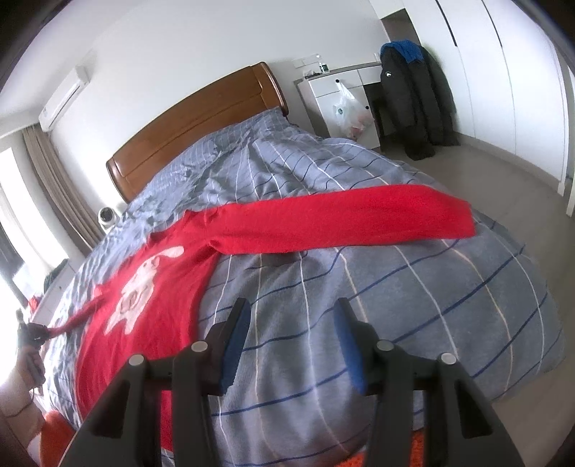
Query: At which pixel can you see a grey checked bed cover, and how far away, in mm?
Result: (395, 305), 131 millimeters
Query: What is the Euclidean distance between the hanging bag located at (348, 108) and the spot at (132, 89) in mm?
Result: 1947 millimeters
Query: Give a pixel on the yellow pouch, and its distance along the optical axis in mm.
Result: can't see any yellow pouch
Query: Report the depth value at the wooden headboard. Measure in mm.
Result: 1546 millimeters
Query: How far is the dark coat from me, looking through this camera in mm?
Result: 1158 millimeters
